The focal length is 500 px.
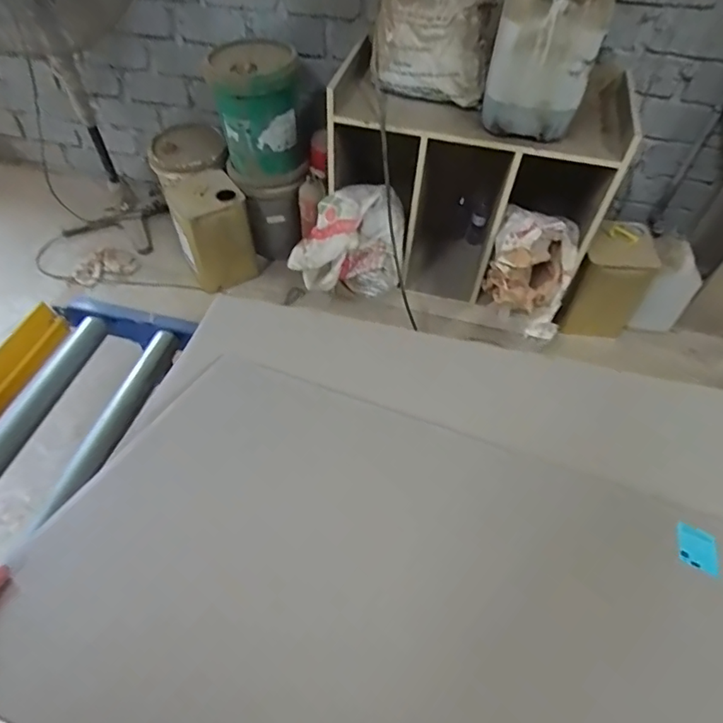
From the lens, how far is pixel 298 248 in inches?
66.85

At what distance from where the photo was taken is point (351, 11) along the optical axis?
5.463 feet

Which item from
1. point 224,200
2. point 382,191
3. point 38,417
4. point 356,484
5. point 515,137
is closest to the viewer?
point 356,484

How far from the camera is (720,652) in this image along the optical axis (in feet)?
2.202

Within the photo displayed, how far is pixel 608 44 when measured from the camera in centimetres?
157.6

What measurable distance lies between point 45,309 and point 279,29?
1.264m

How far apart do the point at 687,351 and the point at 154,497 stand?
6.456ft

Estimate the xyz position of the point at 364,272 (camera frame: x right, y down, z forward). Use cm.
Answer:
(1.2, -30.7, 174.2)

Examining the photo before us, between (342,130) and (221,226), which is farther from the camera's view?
(221,226)

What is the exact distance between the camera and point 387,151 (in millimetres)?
1487

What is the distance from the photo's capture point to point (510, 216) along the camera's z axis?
5.215ft

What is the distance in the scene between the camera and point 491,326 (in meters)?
1.944

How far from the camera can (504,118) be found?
1.379 metres

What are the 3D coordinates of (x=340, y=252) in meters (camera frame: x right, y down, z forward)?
(-0.067, -0.357, 1.653)

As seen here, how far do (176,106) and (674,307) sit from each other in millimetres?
2113

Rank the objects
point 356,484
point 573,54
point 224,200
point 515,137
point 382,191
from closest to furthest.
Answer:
point 356,484 → point 573,54 → point 515,137 → point 382,191 → point 224,200

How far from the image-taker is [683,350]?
1886mm

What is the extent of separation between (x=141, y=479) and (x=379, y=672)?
0.322 metres

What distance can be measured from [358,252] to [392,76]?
1.737 ft

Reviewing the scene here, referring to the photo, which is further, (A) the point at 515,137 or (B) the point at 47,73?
(B) the point at 47,73

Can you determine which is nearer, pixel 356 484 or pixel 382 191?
pixel 356 484

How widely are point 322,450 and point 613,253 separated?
145.8 centimetres

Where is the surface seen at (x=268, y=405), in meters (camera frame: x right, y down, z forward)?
(-0.119, 0.056, 0.643)
